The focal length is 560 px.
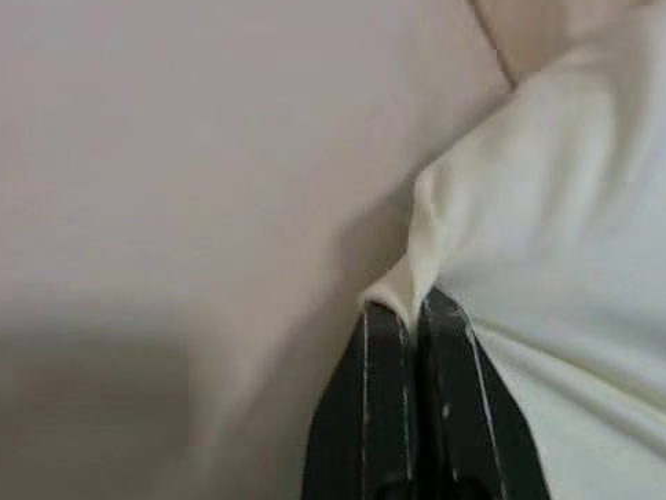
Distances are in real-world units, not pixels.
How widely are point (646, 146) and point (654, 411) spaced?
2.31 inches

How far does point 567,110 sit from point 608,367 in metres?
0.06

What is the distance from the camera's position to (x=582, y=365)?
0.11 meters

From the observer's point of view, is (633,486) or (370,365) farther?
(633,486)

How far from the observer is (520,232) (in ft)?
0.38

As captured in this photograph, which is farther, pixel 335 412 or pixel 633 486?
pixel 633 486

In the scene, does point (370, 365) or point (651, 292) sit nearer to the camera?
point (370, 365)

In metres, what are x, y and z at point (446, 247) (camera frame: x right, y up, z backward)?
(0.022, 0.001, -0.107)

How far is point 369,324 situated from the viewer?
8.8cm

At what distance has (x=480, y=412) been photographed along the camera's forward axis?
0.237 ft

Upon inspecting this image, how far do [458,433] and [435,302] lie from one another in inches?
1.10

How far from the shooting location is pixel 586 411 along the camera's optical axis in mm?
109

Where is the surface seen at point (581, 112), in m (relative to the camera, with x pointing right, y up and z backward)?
(0.057, 0.032, -0.125)

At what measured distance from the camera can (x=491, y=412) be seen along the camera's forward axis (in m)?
0.07

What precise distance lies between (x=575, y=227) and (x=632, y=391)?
36mm

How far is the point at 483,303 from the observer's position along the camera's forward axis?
0.369 ft

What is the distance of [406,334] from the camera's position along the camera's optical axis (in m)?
0.09

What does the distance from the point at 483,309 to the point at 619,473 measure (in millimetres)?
41

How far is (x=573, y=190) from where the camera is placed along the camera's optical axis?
118mm

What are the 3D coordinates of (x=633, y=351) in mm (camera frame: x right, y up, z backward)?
(64, -22, -115)

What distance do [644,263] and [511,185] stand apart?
0.04 m
